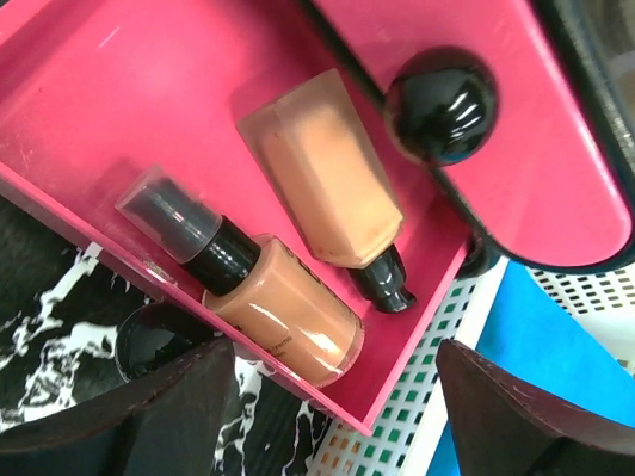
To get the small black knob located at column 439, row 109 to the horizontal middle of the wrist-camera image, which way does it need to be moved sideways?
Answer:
left
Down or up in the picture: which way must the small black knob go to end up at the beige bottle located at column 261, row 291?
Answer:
down
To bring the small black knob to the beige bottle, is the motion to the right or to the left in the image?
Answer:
left
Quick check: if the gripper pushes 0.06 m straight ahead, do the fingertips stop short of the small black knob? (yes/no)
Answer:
no
